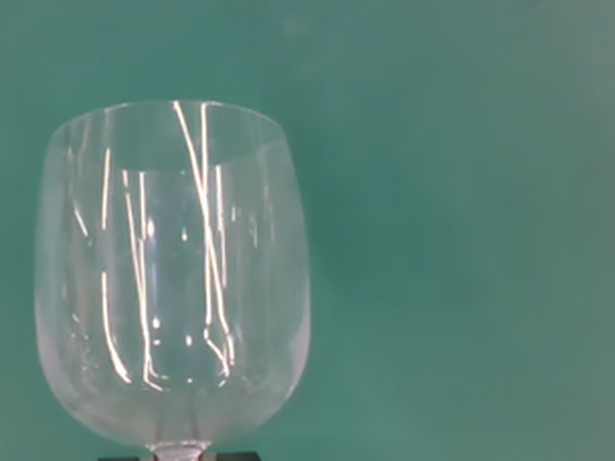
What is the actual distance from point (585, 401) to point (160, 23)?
0.24 meters

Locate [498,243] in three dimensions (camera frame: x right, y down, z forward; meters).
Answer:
(0.080, 0.006, 0.403)

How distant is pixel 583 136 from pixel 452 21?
73 mm

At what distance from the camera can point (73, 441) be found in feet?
1.30

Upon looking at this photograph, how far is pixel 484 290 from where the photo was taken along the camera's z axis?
403 millimetres

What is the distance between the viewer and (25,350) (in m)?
0.39

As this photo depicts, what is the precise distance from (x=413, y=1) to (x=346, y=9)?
0.03m

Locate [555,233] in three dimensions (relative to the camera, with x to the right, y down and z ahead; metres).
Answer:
(0.103, 0.001, 0.404)

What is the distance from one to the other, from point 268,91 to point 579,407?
188mm

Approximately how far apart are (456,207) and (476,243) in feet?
0.06

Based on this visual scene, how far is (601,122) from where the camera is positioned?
40.4 cm

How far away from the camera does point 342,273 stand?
0.40 metres

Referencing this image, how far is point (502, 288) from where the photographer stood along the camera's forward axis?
0.40 metres

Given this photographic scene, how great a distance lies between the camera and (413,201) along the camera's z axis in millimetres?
401

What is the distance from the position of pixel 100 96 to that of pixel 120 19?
0.114 feet

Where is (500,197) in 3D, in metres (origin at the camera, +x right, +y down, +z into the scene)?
(0.081, -0.014, 0.403)

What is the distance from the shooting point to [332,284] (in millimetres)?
400

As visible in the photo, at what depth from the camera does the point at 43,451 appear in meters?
0.39
